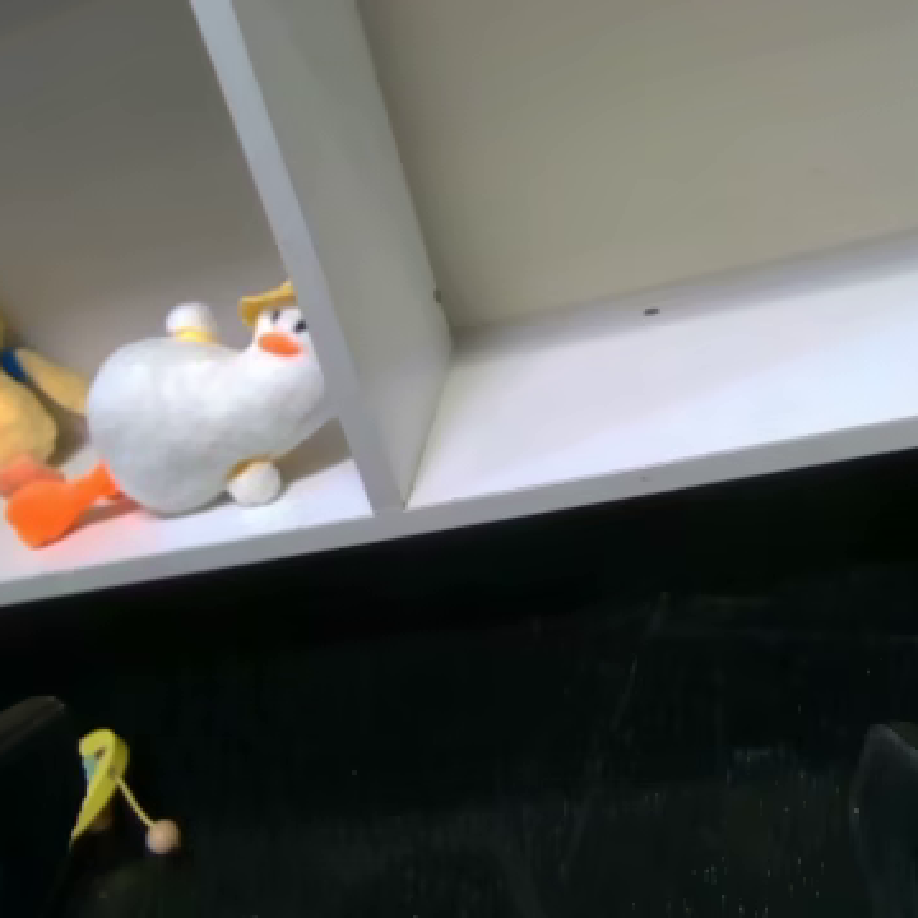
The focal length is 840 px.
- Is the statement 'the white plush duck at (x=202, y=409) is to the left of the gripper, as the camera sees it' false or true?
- true
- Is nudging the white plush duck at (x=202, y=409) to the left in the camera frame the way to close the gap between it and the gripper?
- no
